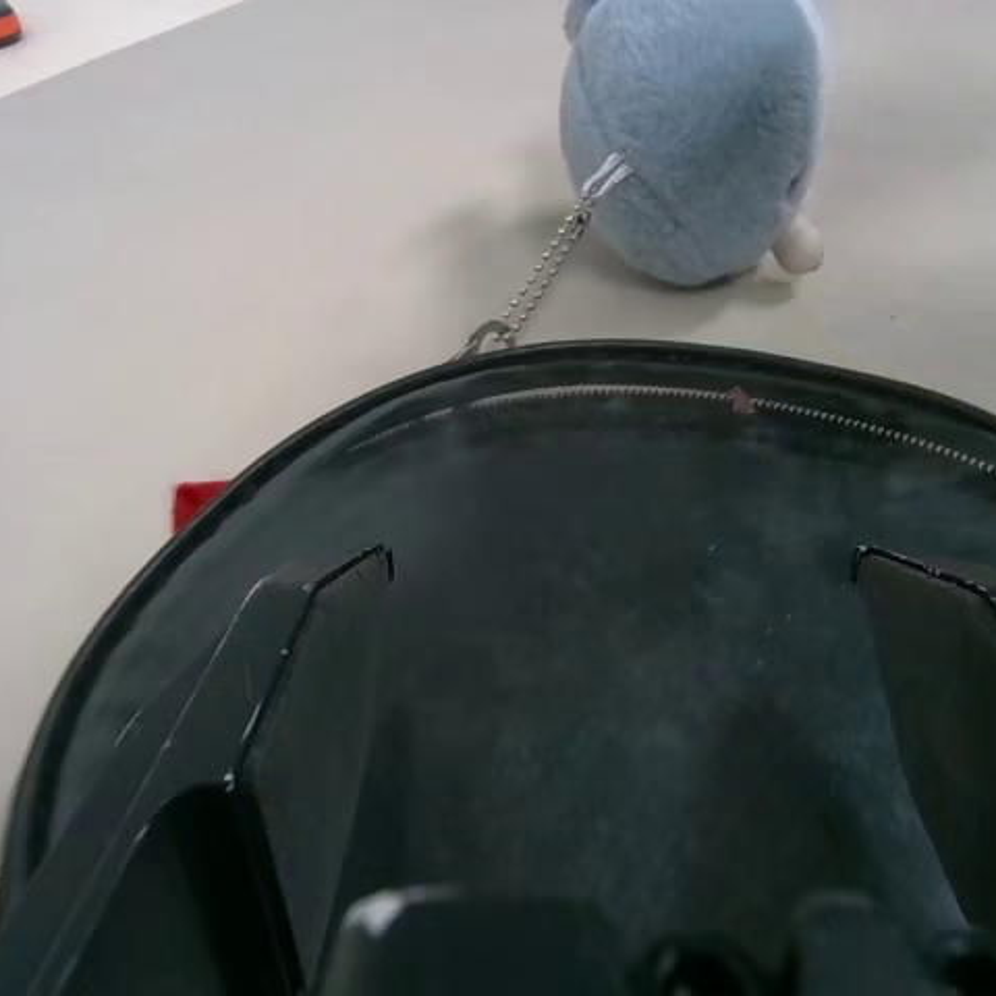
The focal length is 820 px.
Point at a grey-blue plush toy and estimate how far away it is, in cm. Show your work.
Position in the image: (696, 137)
Endpoints: (561, 145), (820, 145)
Size in pixels = 820 − 561 = 259 px
Actual size ≈ 6.0 cm
Depth = focal length × actual size ÷ size in pixels = 820 × 6.0 ÷ 259 = 19.0 cm
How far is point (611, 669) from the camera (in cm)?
12.2
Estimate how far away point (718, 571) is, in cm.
13.5
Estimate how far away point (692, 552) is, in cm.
13.9
